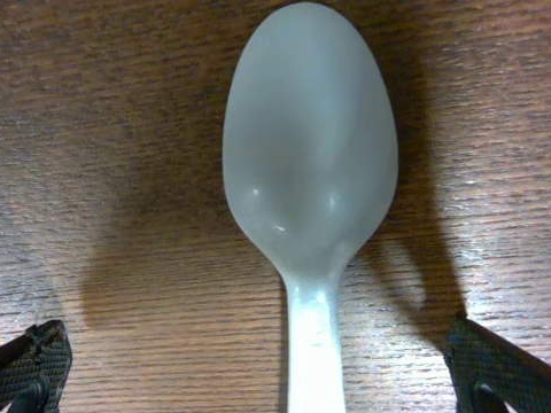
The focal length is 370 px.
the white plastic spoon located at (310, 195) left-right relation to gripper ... right
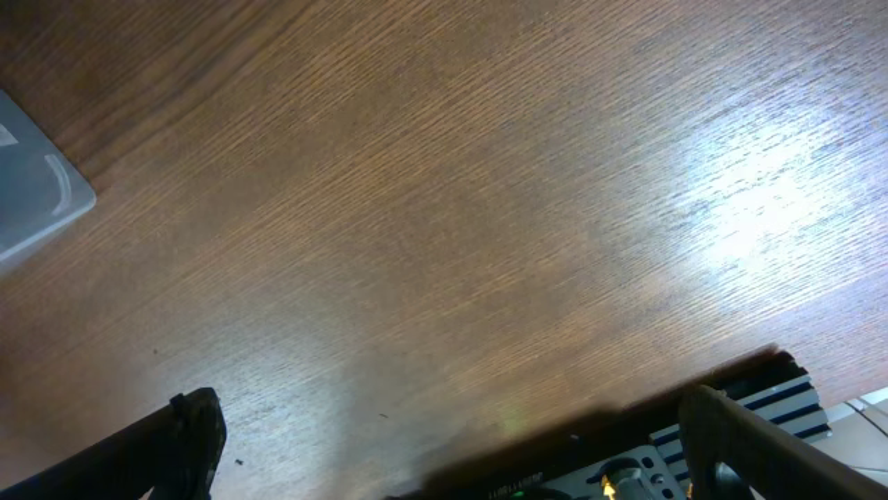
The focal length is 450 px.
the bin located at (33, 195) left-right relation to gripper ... left
